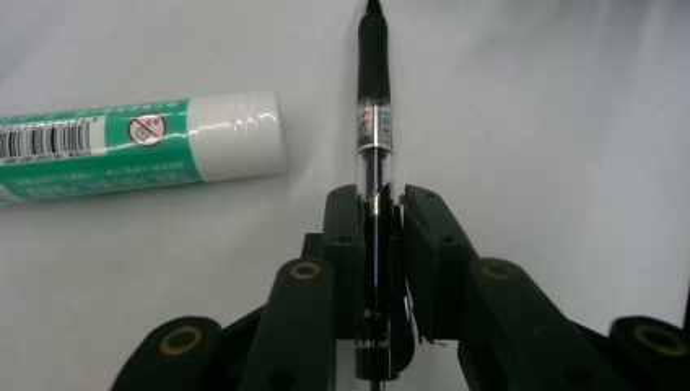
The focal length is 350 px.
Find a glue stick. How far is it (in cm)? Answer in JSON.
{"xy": [127, 147], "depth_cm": 9.4}
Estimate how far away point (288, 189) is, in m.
0.119
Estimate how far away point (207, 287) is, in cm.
10.8
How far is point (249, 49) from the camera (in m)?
0.136
